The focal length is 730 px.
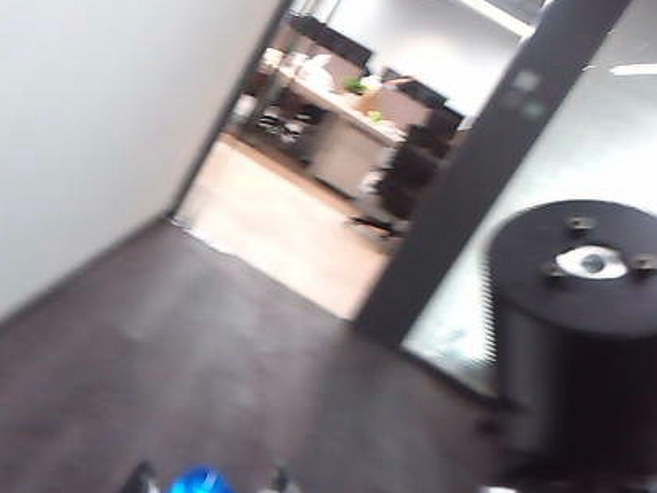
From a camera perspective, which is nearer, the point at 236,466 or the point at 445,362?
the point at 236,466

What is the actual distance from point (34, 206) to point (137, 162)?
612 mm

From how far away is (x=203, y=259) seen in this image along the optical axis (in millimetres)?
3355

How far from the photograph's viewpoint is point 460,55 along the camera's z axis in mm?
4075

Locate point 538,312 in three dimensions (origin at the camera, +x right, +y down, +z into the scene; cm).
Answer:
(6.0, 1.9, 21.7)

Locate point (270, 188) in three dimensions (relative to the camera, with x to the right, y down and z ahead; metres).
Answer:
(-0.380, -0.380, 4.761)

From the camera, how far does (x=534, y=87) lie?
3319 millimetres

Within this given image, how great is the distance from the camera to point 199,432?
2.154 meters

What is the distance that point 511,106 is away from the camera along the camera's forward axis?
333.1cm

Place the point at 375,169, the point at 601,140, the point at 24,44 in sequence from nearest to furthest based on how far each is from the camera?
the point at 24,44 < the point at 601,140 < the point at 375,169

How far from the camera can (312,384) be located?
2835 mm

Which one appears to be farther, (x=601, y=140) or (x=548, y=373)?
(x=601, y=140)

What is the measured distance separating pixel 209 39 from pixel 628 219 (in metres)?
2.226

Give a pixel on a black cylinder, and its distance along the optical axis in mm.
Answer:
(595, 330), 210 mm

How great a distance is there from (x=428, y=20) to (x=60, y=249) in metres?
2.712

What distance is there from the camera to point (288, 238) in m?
4.081

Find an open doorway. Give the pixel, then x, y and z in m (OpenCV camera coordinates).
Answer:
[315,135], at (-0.081, -0.705, 4.598)

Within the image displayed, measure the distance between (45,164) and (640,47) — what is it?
8.699 feet

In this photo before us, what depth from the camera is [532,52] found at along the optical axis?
3294 mm
